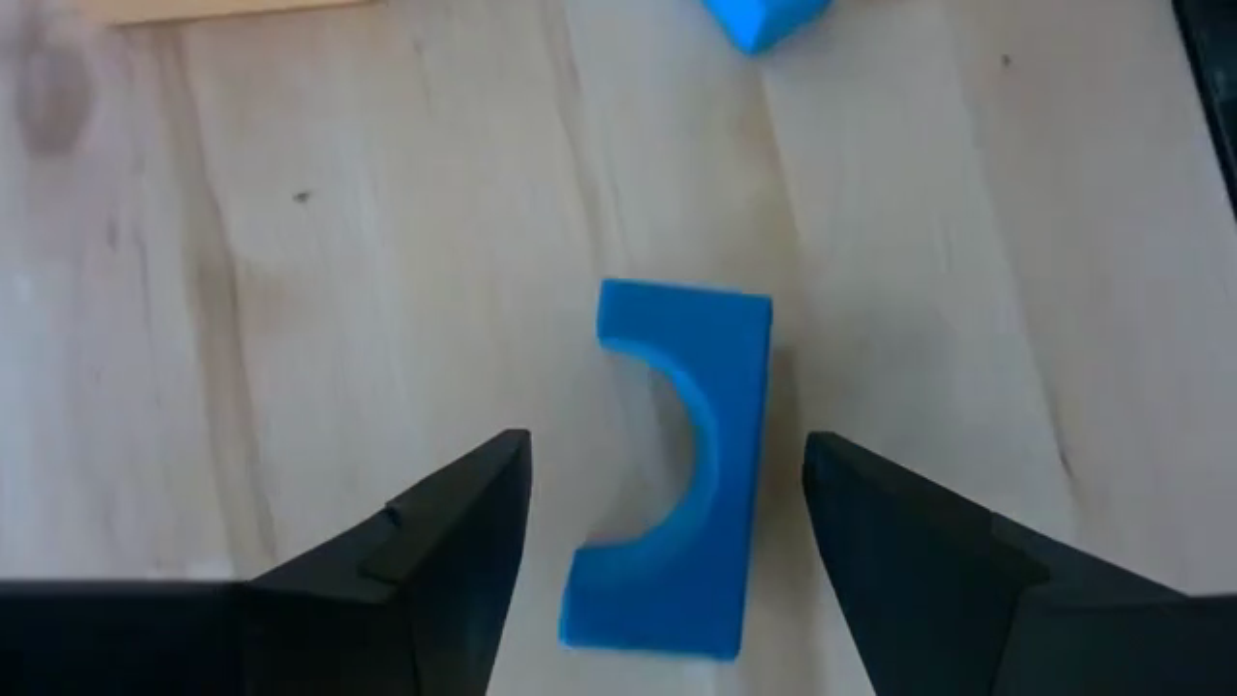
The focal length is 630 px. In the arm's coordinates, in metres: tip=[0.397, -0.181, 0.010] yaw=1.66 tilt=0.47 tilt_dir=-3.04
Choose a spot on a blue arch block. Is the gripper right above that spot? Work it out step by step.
Blue arch block: at (731, 457)
Where the gripper would land: (673, 458)
Offset right in the image ≈ 0.008 m
Offset up in the image ≈ 0.001 m
Image right, in the arm's axes = (cos(yaw), sin(yaw)) = (cos(1.66), sin(1.66)) = (-0.089, 0.996)
Image up, in the arm's axes = (-sin(yaw), cos(yaw)) = (-0.996, -0.089)
Move = offset right × image right + offset up × image up = 0.008 × (-0.089, 0.996) + 0.001 × (-0.996, -0.089) = (-0.002, 0.008) m
Target = tip + move = (0.397, -0.181) + (-0.002, 0.008) = (0.395, -0.173) m
Distance to move = √((-0.002)² + 0.008²) = 0.008 m
Lined up (within 0.02 m)? 0.008 < 0.02, so yes
